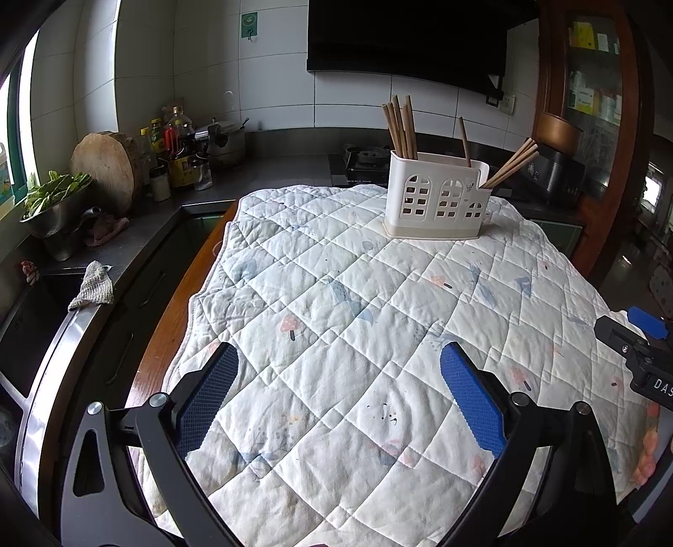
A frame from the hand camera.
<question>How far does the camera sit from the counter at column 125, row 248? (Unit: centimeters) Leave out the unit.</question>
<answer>45.0</answer>
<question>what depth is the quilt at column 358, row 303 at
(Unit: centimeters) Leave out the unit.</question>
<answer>31.4</answer>
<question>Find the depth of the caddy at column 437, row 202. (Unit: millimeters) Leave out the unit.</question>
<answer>399</answer>
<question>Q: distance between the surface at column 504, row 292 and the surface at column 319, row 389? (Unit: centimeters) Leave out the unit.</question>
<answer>30.0</answer>
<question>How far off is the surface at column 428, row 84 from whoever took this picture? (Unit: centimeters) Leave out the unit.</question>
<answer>87.6</answer>
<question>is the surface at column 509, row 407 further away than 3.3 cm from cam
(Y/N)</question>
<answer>Y</answer>
